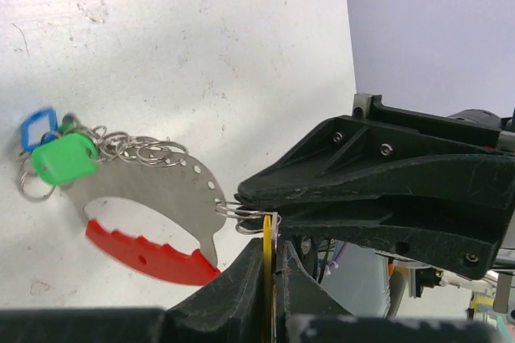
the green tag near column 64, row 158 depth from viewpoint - 0.205 meters
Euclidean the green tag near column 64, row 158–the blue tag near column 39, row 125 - 0.052 meters
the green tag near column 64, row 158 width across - 0.025 meters
